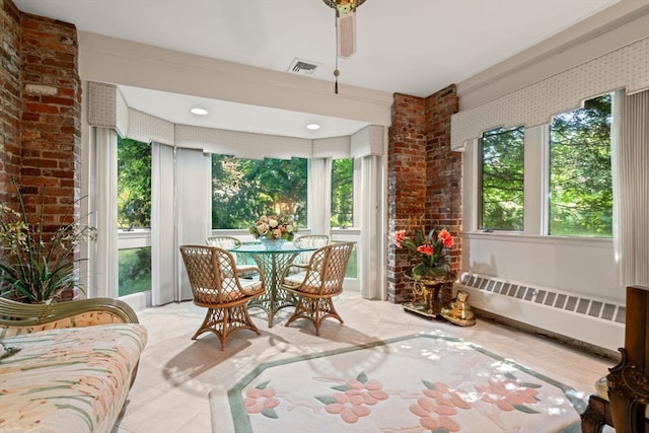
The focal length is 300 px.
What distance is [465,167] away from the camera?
3.56 m

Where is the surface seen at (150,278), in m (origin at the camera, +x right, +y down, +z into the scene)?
(-2.23, 0.79, 3.84)

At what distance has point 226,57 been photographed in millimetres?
3025

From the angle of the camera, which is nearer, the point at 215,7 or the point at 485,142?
the point at 215,7

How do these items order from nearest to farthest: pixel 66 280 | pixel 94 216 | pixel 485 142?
pixel 66 280 → pixel 94 216 → pixel 485 142

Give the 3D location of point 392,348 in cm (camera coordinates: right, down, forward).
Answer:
(58, 112, 255)

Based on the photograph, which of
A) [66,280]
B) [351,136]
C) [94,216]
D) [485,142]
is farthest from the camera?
[351,136]

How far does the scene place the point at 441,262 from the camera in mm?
3670

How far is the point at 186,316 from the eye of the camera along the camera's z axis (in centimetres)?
338

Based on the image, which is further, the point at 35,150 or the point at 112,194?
the point at 112,194

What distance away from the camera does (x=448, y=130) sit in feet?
12.0

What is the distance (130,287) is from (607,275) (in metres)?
4.77

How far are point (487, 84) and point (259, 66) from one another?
98.1 inches

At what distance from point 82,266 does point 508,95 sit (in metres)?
4.36

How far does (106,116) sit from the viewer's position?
2.77 meters

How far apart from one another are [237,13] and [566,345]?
3.89 metres

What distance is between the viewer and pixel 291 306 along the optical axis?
12.2 ft

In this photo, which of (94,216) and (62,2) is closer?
(62,2)

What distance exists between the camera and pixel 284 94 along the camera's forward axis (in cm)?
338

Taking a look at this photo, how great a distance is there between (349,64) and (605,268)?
9.53 feet

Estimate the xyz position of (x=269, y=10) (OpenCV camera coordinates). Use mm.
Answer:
(-427, -1589, 2311)

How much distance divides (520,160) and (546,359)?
6.15 feet

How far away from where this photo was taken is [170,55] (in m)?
2.91
